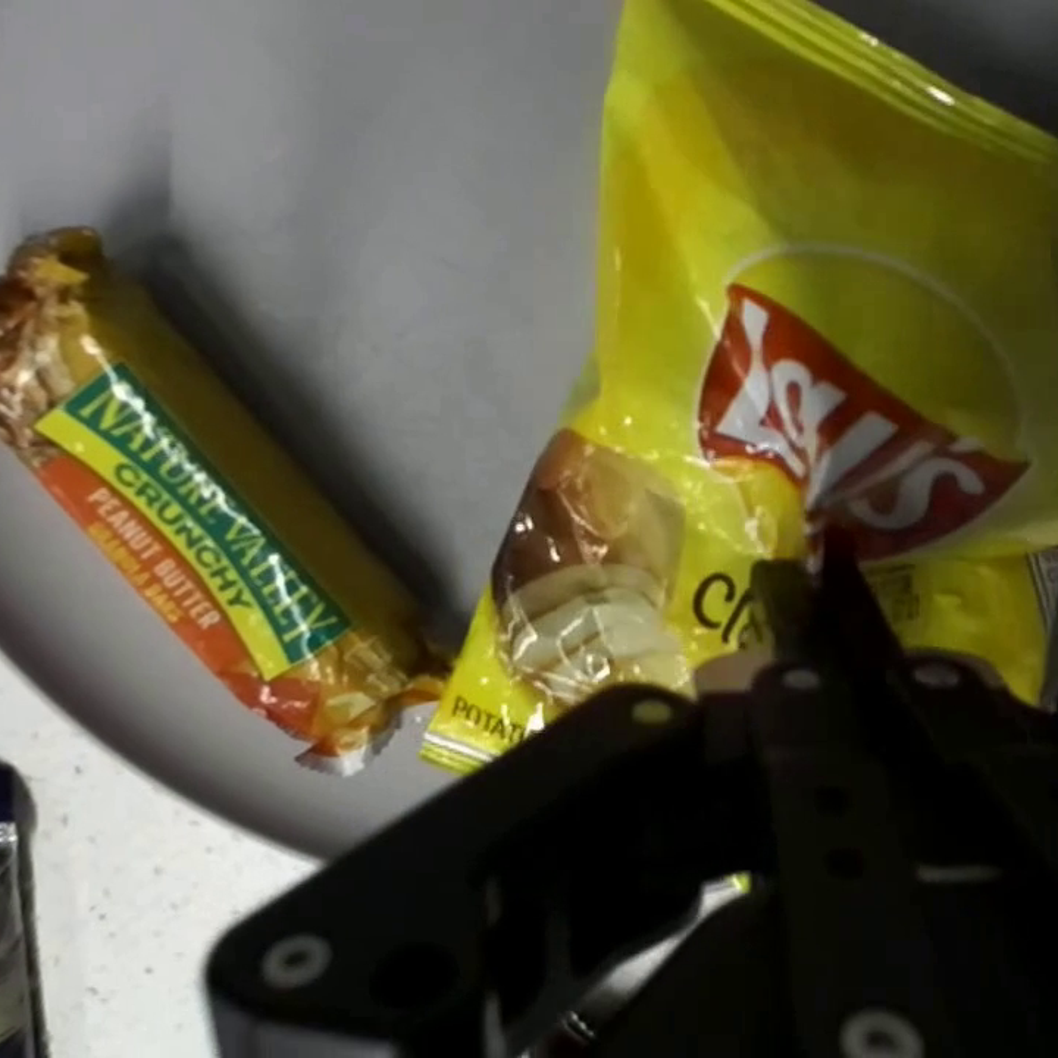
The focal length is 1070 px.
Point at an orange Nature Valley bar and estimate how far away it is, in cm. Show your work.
Position in the image: (180, 516)
Opposite edges: (115, 567), (269, 433)
Size in pixels = √((269 − 115)² + (567 − 433)²) = 204 px
Actual size ≈ 4.1 cm
Distance = focal length × actual size ÷ size in pixels = 1070 × 4.1 ÷ 204 = 21.5 cm
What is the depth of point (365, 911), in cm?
8.9
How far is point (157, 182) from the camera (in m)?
0.205
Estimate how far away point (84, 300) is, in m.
0.190
